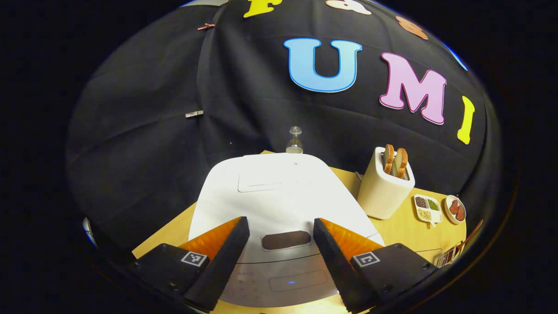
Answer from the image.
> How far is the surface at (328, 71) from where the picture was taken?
46.0 centimeters
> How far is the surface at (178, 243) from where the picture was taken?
23.6 centimeters
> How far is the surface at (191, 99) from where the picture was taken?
65.7 centimeters
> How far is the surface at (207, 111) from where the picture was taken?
73.6 centimeters
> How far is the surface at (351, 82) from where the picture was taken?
44.9 centimeters
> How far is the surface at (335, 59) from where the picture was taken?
42.0 centimeters
